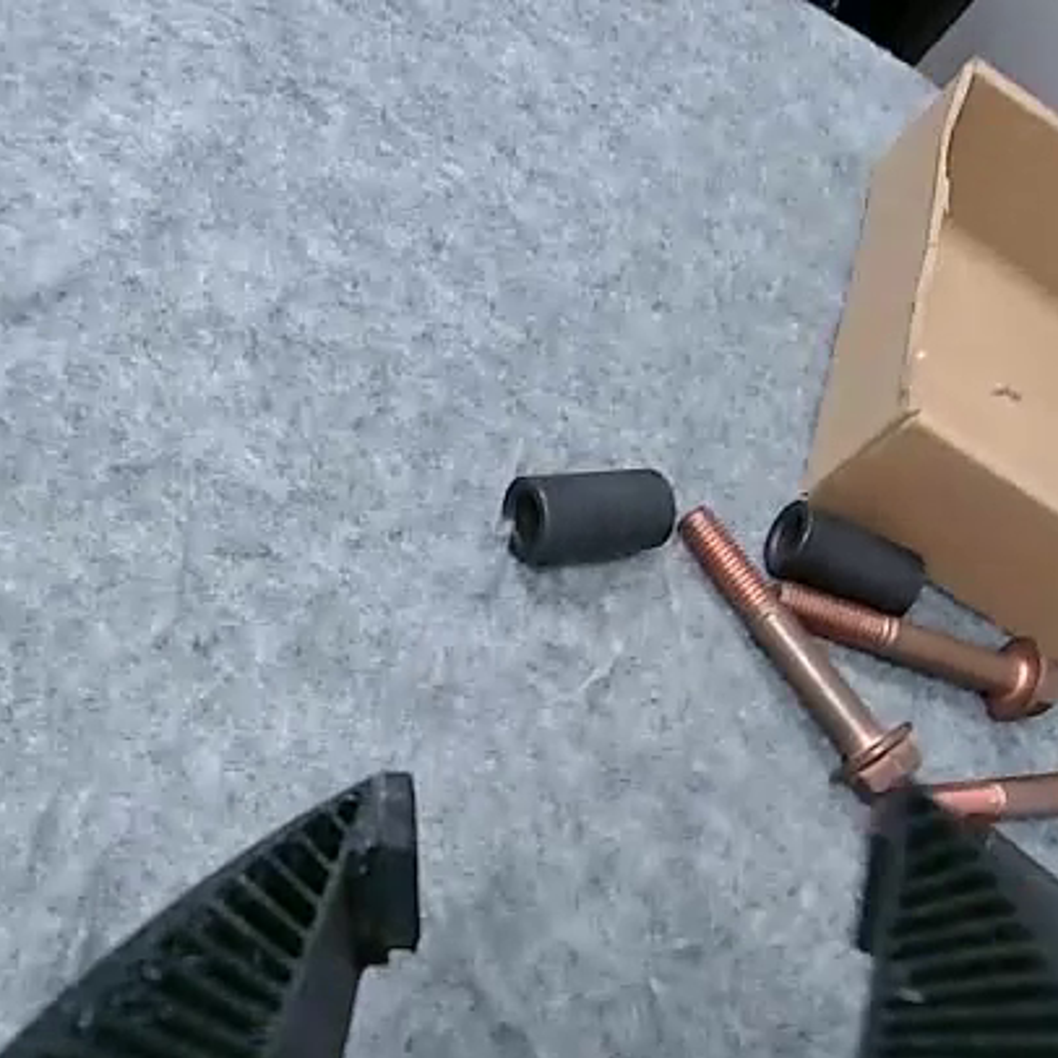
When adding a border on one side to centre the bolt at x=796, y=655, which side is left without a border, left or right?
=> Left.
Does the left half of the photo contain more or less of the bolt at x=796, y=655 than the right half?
=> Less.
